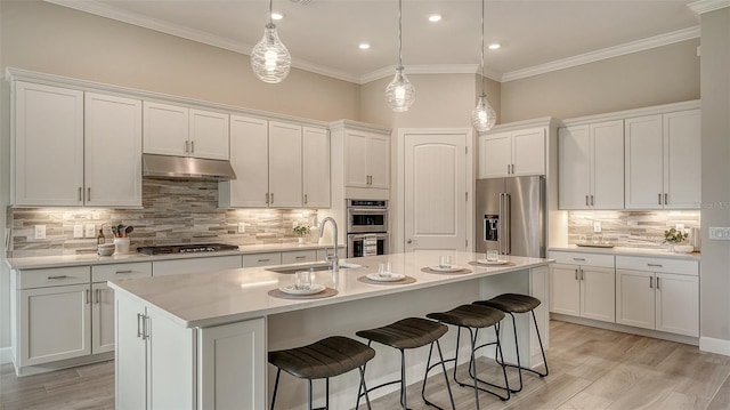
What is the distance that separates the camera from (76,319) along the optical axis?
3.59m

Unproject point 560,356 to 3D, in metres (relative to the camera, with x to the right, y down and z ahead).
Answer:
(1.70, 1.32, 3.94)

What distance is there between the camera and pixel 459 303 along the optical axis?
366 cm

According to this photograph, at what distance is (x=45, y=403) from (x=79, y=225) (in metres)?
1.59

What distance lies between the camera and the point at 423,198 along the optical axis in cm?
579

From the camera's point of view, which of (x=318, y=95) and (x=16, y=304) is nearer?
(x=16, y=304)

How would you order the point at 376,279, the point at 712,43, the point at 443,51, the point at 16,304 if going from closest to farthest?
1. the point at 376,279
2. the point at 16,304
3. the point at 712,43
4. the point at 443,51

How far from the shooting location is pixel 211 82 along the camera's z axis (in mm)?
4961

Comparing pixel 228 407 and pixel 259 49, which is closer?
pixel 228 407

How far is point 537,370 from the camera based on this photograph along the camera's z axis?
3.58 metres

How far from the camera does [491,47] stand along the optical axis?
5.20m

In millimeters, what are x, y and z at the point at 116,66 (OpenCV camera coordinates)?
(-2354, -1310, 4305)

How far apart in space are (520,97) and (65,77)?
520cm

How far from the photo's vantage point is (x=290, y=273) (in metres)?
3.13

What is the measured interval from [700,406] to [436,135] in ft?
12.5

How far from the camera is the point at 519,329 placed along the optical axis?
3.70 metres

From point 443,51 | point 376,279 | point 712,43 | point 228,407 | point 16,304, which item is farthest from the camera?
point 443,51

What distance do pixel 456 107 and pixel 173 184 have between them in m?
3.49

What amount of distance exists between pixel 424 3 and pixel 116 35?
2.91m

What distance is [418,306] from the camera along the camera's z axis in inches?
129

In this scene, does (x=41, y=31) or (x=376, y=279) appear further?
(x=41, y=31)

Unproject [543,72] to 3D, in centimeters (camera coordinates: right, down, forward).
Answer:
(233, -173, 592)

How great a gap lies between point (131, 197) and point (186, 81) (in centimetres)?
144
